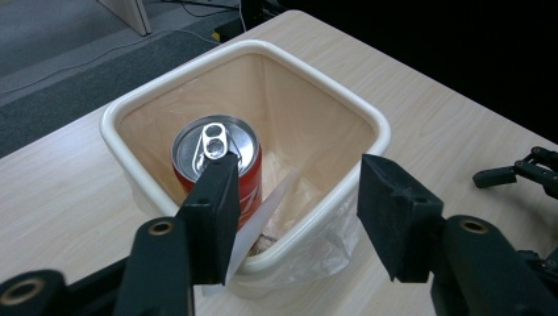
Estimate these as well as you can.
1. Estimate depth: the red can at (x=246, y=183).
Its depth is about 7.0 inches.
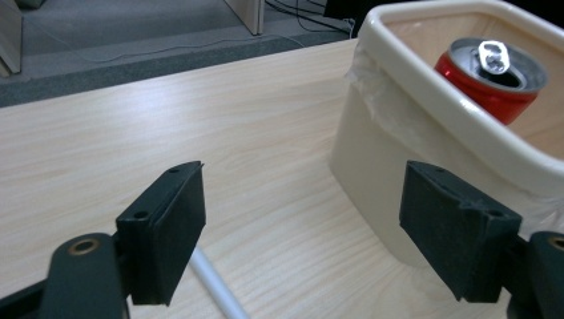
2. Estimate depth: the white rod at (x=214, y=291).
Its depth is about 8.4 inches.
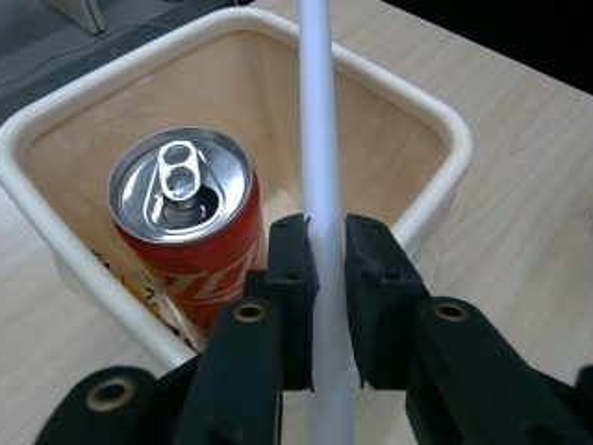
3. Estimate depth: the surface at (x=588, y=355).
Its depth is about 10.9 inches.
